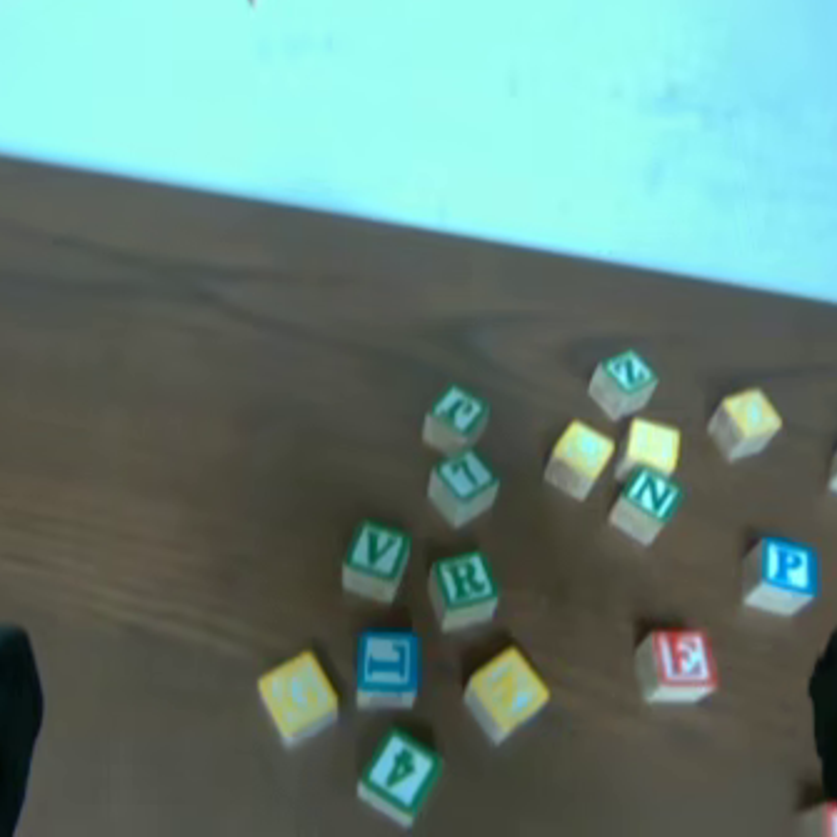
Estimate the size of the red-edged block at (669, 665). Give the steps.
Real size ≈ 4.1 cm
Edge pixels: (635, 665), (715, 665)
Apparent size = 715 - 635 = 80 px
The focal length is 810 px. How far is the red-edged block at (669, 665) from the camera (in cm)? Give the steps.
Distance from the camera = focal length * real size / apparent size = 810 * 4.1 / 80 = 41.5 cm
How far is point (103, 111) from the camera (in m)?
0.616
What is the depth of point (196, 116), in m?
0.602
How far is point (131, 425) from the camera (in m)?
0.517
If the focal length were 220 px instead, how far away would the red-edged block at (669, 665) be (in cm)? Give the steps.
Distance from the camera = focal length * real size / apparent size = 220 * 4.1 / 80 = 11.3 cm
